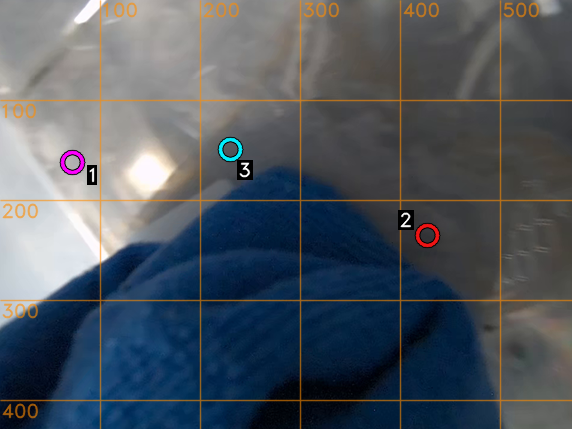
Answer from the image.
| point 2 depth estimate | 80 millimetres. |
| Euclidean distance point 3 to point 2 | 43 millimetres. |
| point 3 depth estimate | 83 millimetres. |
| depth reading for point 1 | 96 millimetres. |
